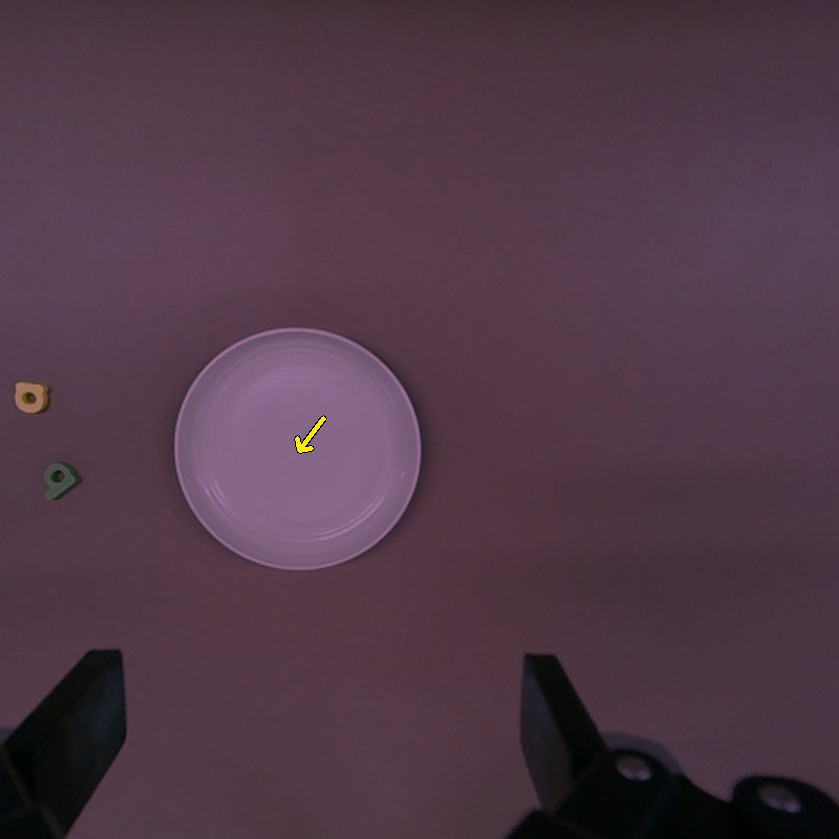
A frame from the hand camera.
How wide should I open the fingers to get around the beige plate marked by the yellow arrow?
roughly 20 centimeters

